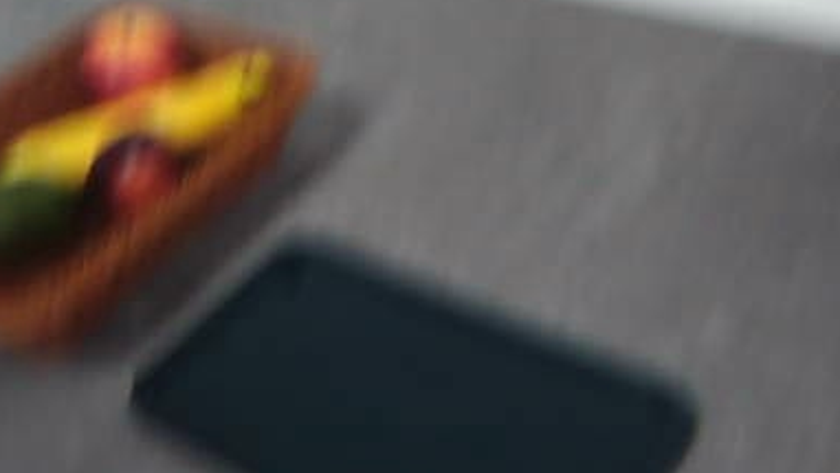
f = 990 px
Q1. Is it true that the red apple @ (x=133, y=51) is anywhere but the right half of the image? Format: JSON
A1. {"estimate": "yes"}

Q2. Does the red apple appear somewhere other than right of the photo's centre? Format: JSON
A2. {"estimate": "yes"}

